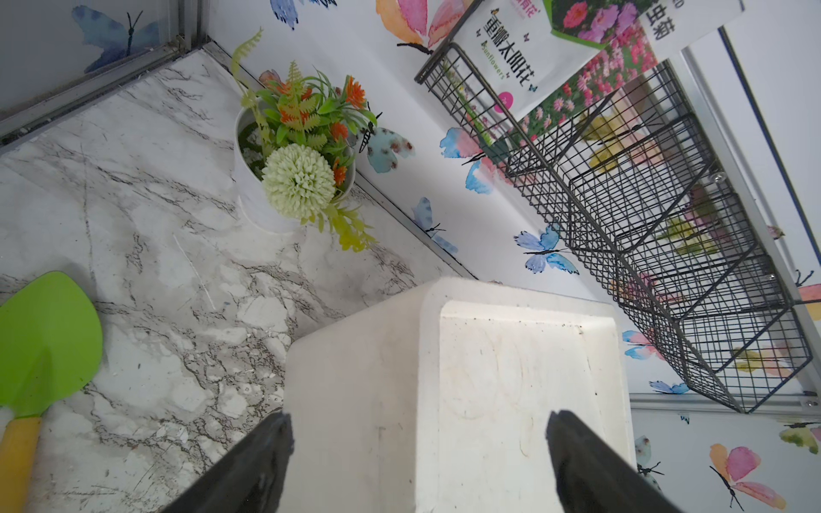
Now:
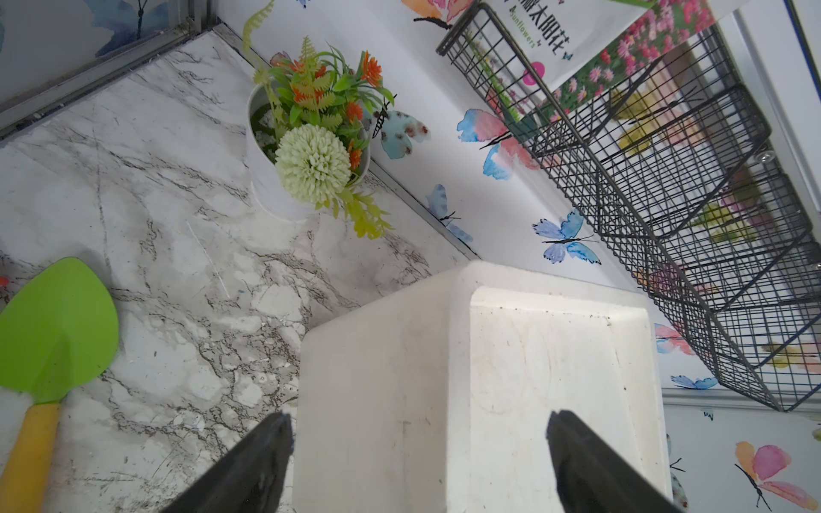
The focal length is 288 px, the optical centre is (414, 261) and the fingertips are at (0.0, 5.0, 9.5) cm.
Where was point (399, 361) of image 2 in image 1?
[376, 370]
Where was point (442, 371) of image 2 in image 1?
[413, 379]
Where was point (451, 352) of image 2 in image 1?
[420, 362]
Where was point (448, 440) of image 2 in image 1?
[417, 443]
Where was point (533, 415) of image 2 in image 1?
[505, 419]
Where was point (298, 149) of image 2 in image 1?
[283, 168]
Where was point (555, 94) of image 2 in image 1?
[522, 121]
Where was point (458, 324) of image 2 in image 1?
[428, 336]
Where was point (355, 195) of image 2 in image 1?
[340, 210]
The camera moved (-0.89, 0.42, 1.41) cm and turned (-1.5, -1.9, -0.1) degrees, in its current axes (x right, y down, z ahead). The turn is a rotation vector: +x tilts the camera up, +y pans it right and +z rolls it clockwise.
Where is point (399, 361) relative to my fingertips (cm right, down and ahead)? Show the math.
In image 1: (376, 370)
Lens distortion: small
With the camera's turn undone = (376, 370) rotated by (1.5, 1.9, 0.1) degrees = (386, 361)
Disparity in x = 386 - 399 = -13 px
Pixels from centre = 386 - 414 = -28 px
Depth = (focal length * move right - pixels from centre * move ahead) / disparity = (288 * (-0.89) - (-28) * 1.41) / (-13) = (-256.32 - (-39.48)) / (-13) = -216.84 / (-13) = 16.7 cm
Right of the camera ≈ -0.8 cm
Down from the camera ≈ 5.4 cm
From the fingertips = (right, down, depth) - fingertips = (-0.8, 5.4, 16.7) - (0.0, 5.0, 9.5) = (-0.8, 0.4, 7.2) cm
Between the fingers? no
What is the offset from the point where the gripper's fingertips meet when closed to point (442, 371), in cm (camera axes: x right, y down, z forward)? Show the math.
In image 1: (413, 379)
Lens distortion: small
With the camera's turn undone = (413, 379) rotated by (1.5, 1.9, 0.1) degrees = (422, 370)
Disparity in x = 422 - 442 = -20 px
Pixels from centre = 422 - 414 = 8 px
Depth = (focal length * move right - pixels from centre * move ahead) / disparity = (288 * (-0.89) - 8 * 1.41) / (-20) = (-256.32 - 11.28) / (-20) = -267.6 / (-20) = 13.4 cm
Right of the camera ≈ 1.3 cm
Down from the camera ≈ 4.8 cm
From the fingertips = (right, down, depth) - fingertips = (1.3, 4.8, 13.4) - (0.0, 5.0, 9.5) = (1.3, -0.2, 3.9) cm
Between the fingers? no
